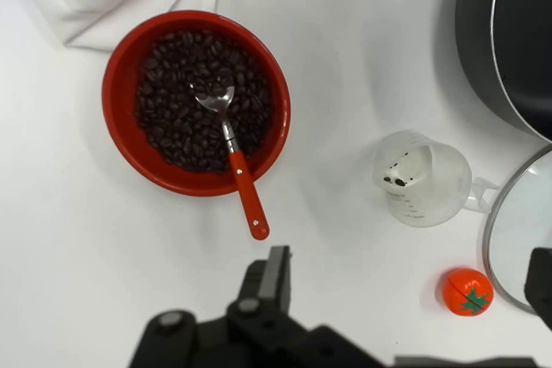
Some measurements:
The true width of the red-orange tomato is 6 centimeters.
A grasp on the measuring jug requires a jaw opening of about 8 centimeters.
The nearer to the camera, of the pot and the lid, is the pot.
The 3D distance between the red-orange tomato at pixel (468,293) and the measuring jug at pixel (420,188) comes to 16 centimeters.
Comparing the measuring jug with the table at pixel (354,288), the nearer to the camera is the measuring jug.
